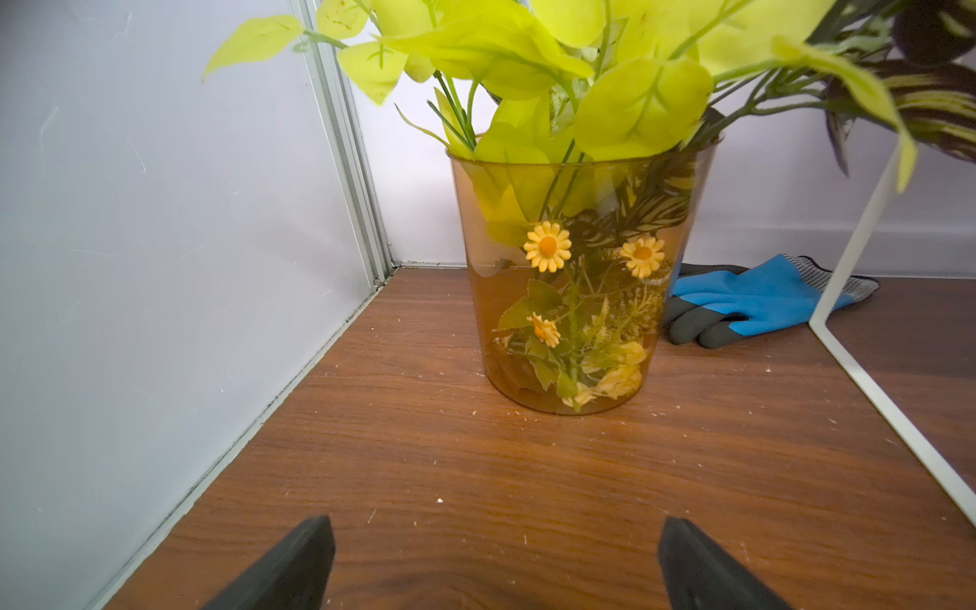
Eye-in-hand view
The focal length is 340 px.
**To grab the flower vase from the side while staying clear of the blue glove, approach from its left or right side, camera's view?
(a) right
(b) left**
b

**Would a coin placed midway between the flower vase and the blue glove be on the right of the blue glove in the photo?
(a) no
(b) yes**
a

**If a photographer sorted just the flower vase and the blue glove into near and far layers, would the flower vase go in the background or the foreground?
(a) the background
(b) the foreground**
b

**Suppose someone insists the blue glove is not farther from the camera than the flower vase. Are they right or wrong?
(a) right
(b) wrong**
b

